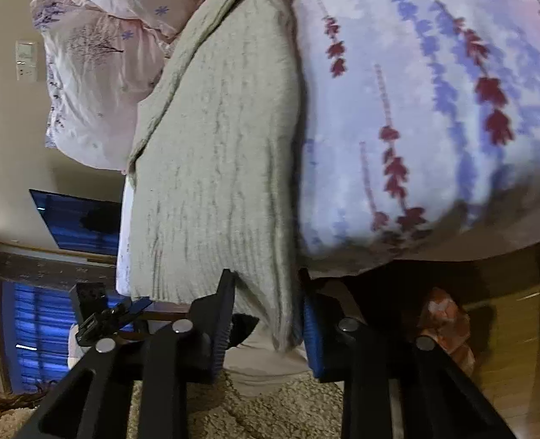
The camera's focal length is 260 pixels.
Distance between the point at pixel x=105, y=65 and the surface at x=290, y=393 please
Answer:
68.5 centimeters
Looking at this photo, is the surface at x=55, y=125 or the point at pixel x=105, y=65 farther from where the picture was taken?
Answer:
the surface at x=55, y=125
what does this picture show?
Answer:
a black gripper at the edge of a bed, by the hanging end of a long greyish blanket.
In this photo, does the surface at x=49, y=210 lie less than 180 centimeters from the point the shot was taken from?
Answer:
yep
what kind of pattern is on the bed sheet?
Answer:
a floral or leafy print
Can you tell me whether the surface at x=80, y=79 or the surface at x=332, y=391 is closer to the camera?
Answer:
the surface at x=332, y=391
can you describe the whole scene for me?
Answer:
it's a bedroom seen at a tilted angle, with a bed in a white sheet printed with purple and dark red plants and a long greyish blanket lying along it. there are pillows toward the top left, blue-lit windows on the left, and a crumpled pinkish thing on the floor by the bed. black gripper fingers reach in from the bottom, by the end of the blanket.
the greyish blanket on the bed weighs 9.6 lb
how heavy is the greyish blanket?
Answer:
9.6 lb
